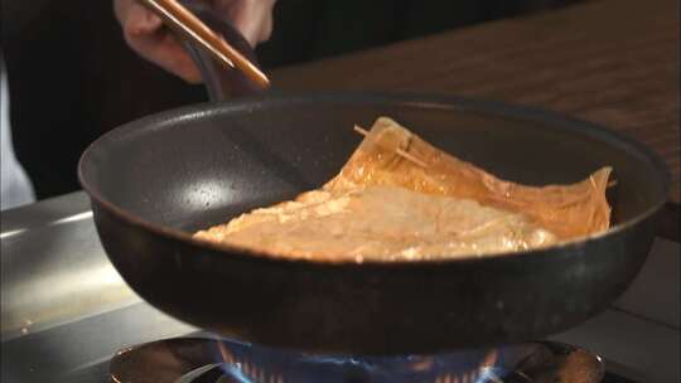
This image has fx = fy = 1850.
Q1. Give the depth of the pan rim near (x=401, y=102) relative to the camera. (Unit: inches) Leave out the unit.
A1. 35.1

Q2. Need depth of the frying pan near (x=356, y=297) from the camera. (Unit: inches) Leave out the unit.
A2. 27.8

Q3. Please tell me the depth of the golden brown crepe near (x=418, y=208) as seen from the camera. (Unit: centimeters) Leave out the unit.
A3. 84.9

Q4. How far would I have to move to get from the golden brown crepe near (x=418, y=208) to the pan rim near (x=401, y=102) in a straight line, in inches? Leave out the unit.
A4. 2.6

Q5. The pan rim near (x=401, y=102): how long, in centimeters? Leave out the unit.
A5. 27.7

